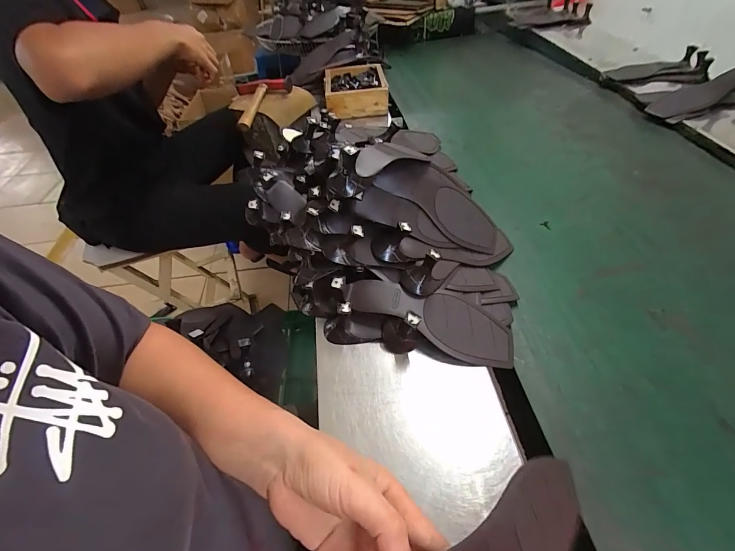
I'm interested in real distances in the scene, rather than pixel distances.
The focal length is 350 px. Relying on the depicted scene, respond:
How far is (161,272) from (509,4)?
69.06 inches

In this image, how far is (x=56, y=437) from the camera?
17.1cm

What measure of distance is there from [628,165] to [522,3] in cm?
122.4

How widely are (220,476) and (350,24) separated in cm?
129.4

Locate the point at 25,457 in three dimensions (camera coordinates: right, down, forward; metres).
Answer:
(-0.156, 0.083, 0.159)

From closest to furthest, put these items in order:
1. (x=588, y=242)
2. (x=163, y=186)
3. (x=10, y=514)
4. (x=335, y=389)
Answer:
(x=10, y=514) < (x=335, y=389) < (x=588, y=242) < (x=163, y=186)

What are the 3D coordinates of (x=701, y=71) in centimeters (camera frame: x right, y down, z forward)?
(86.0, -52.6, 92.1)

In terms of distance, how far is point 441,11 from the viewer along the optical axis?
1.570 m

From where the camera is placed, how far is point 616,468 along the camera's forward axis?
13.96 inches

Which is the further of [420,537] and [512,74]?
[512,74]

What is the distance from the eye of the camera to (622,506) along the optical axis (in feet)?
1.101

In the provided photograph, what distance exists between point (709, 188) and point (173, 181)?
110.1cm

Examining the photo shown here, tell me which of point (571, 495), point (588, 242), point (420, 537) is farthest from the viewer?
point (588, 242)

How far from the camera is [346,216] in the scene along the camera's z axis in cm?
46.6

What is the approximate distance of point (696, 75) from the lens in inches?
36.24

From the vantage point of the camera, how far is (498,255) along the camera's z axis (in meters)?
0.537

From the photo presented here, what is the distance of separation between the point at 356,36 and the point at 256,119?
42.9cm

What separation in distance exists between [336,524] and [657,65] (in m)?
1.294

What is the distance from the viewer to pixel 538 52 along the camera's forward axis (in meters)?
1.253

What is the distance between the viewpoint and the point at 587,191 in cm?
67.3

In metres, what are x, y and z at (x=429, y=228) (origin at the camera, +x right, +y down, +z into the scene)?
(0.087, -0.066, 0.496)

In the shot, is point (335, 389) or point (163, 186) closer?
point (335, 389)

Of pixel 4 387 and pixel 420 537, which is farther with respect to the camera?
pixel 420 537
